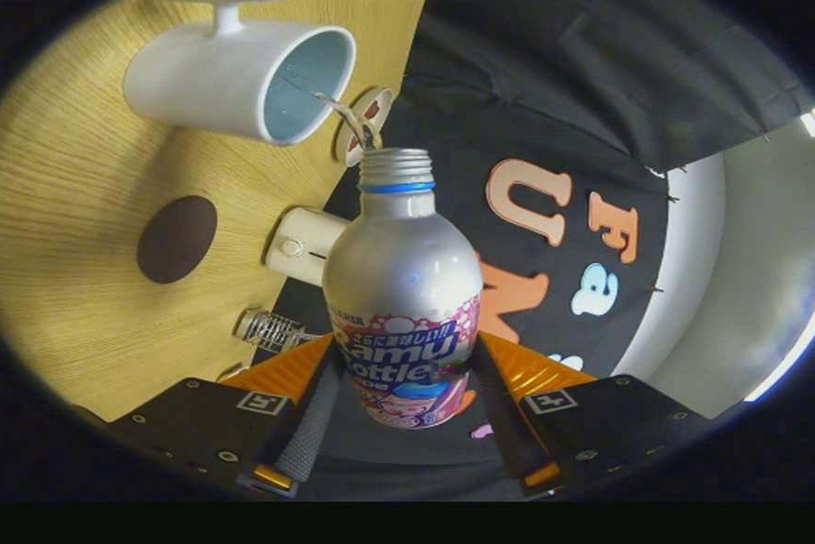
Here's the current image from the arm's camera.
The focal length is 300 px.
- The silver bottle width?
- 6.1cm.
- How far does the silver bottle lie from the point of view of this shot?
- 9.9cm.
